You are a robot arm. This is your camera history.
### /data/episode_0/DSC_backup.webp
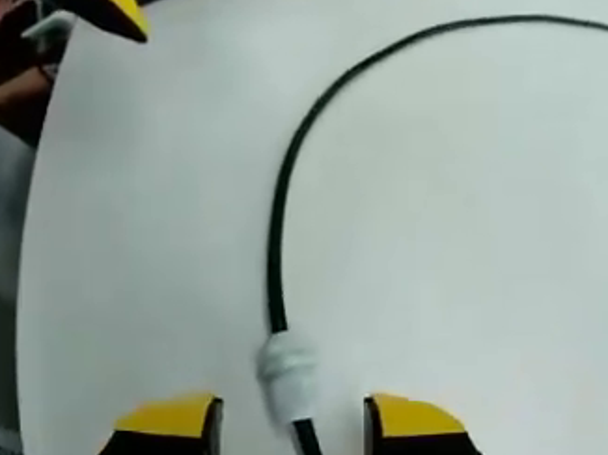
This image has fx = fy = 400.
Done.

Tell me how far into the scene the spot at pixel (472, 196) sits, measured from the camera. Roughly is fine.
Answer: 18 cm
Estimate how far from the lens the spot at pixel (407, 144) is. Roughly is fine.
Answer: 21 cm
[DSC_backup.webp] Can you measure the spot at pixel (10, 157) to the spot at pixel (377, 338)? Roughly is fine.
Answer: 29 cm
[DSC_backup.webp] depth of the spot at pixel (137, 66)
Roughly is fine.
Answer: 29 cm
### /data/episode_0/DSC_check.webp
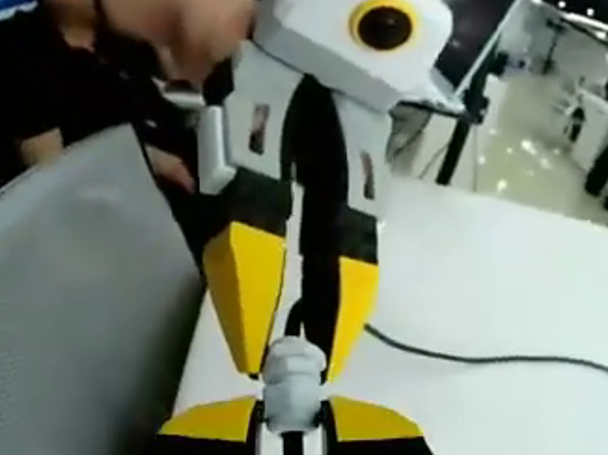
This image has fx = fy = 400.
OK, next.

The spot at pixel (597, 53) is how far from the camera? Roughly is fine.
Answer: 395 cm
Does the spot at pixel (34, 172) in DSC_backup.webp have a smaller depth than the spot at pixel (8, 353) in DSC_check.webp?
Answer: no
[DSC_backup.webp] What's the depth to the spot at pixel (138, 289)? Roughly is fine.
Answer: 17 cm
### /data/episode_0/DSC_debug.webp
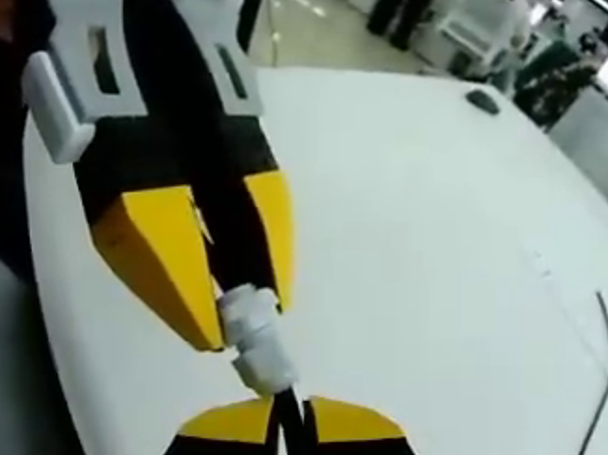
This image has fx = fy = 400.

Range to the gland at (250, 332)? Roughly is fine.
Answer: 11 cm
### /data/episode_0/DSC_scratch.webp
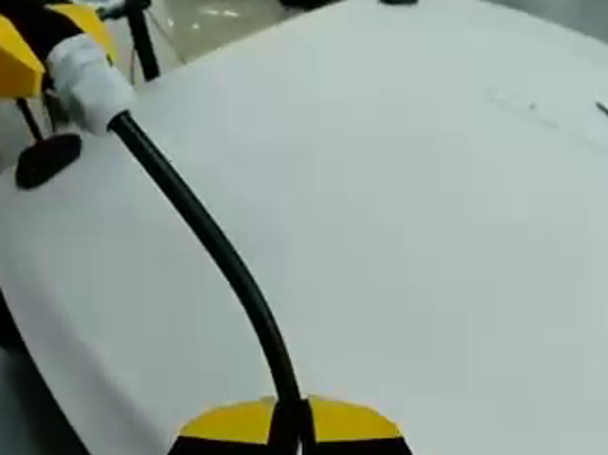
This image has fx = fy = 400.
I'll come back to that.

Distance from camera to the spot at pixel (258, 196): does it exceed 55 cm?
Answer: no
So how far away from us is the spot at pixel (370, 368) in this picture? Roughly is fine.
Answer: 24 cm
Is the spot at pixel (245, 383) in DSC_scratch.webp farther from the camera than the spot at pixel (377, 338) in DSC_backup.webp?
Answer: yes
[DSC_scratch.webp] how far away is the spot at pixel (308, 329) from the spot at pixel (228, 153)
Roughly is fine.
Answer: 22 cm
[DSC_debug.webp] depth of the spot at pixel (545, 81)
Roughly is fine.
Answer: 214 cm
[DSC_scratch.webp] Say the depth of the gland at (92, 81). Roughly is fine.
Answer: 9 cm
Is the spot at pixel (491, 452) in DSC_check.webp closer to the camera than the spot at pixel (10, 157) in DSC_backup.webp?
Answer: no
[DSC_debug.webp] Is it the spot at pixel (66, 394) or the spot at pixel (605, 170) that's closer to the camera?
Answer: the spot at pixel (66, 394)
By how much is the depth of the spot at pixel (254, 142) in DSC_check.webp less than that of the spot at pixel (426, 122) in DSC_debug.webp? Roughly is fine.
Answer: 54 cm
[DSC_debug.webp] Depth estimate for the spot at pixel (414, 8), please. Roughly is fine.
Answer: 315 cm
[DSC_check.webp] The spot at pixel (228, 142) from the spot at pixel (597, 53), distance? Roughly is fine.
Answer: 610 cm
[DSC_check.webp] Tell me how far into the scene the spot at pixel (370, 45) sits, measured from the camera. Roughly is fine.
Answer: 15 cm
